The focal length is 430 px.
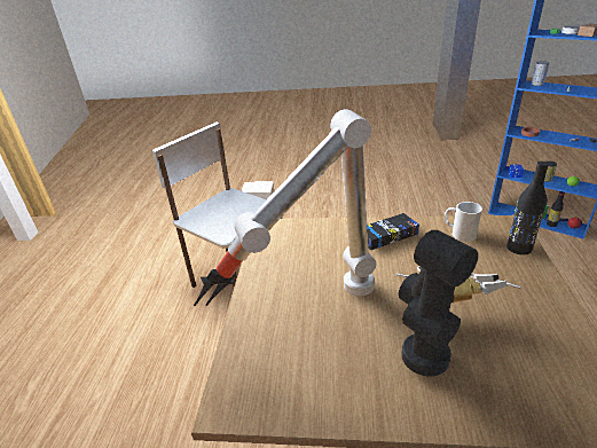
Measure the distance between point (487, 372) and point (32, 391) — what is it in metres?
1.950

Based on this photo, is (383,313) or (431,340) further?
(383,313)

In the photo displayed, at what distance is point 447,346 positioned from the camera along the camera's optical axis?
1067 mm

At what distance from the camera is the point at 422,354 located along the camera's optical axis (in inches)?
40.74

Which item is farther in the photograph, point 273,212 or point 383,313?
point 383,313

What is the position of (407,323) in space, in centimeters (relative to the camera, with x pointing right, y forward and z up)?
(25.6, 101.9, -23.4)

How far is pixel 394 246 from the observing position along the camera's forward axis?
1485mm

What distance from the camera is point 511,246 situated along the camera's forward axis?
4.646 feet

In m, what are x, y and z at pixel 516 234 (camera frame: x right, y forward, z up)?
(0.686, 1.385, -0.033)

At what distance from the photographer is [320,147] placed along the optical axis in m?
1.026

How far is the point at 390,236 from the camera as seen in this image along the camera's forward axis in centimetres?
148.3

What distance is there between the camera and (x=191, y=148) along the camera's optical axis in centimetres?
220.8

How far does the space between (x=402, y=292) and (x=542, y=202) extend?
1.708ft

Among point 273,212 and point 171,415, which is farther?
point 171,415

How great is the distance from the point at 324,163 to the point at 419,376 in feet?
1.833

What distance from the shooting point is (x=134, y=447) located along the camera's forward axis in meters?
1.686

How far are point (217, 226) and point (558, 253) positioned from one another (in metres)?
1.960
